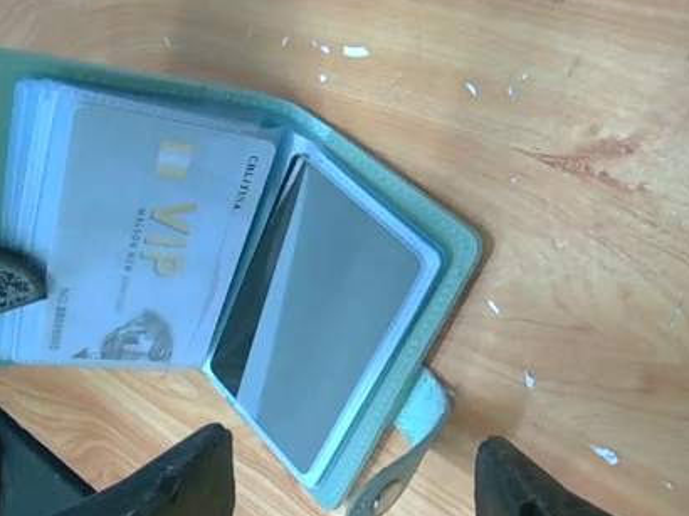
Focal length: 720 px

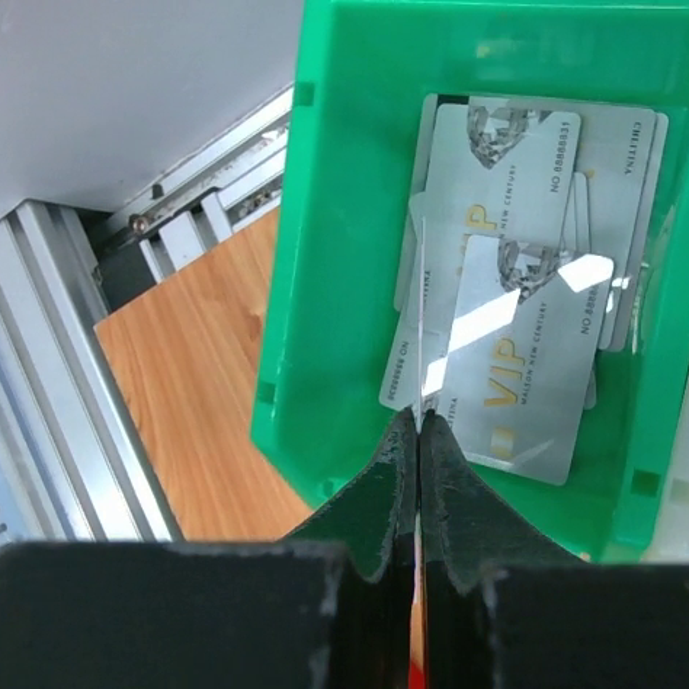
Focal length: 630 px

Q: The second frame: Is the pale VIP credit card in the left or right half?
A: right
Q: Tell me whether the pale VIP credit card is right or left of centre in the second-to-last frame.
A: left
